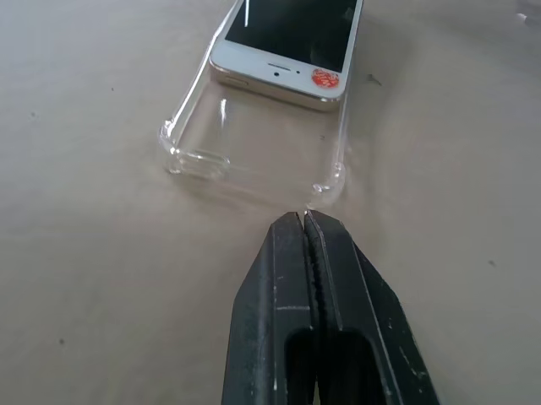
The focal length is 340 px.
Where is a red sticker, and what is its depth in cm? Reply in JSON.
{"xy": [325, 79], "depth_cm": 13.0}
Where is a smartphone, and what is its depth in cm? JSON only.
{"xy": [284, 50], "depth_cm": 13.5}
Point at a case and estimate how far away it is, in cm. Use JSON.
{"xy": [275, 151], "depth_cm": 11.7}
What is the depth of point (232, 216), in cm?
10.4
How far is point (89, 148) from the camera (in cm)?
10.7
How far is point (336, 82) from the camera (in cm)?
13.0
